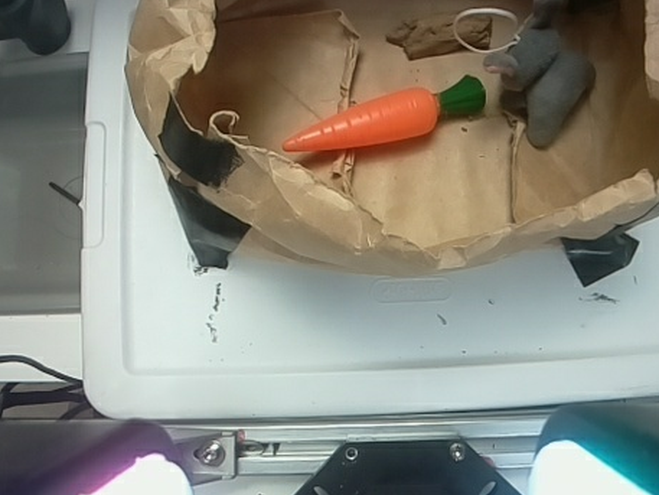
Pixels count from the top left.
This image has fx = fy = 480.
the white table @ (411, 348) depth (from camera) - 0.29 m.
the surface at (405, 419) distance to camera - 0.29 m.
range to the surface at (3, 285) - 0.31 m.
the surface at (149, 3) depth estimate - 0.21 m.
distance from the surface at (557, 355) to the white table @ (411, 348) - 0.09 m.
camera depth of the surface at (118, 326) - 0.29 m.
